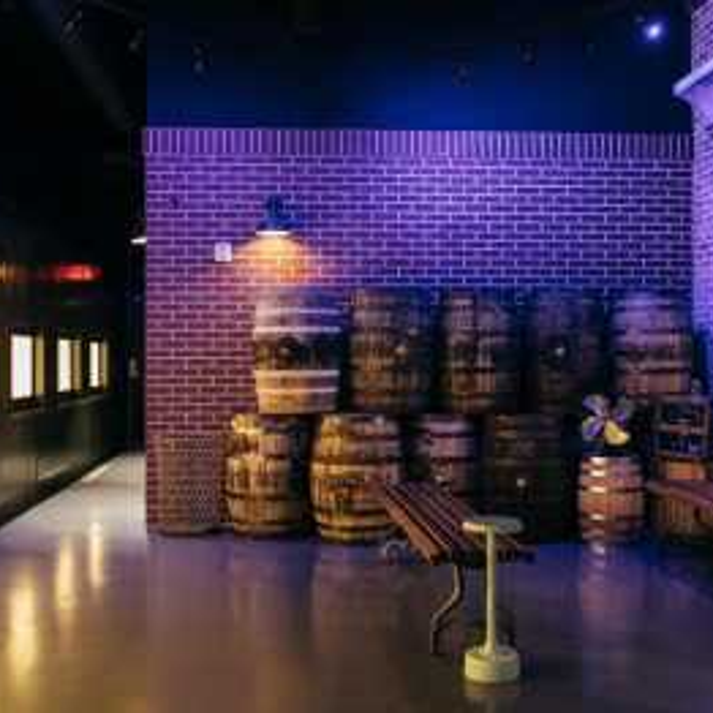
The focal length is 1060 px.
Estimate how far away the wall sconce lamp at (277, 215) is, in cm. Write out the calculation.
Endpoints: (275, 194), (275, 237)
True span ~ 30.1 cm
Apparent span = 237 - 194 = 43 px
Distance = focal length * true span / apparent span = 1060 * 30.1 / 43 = 742.0 cm
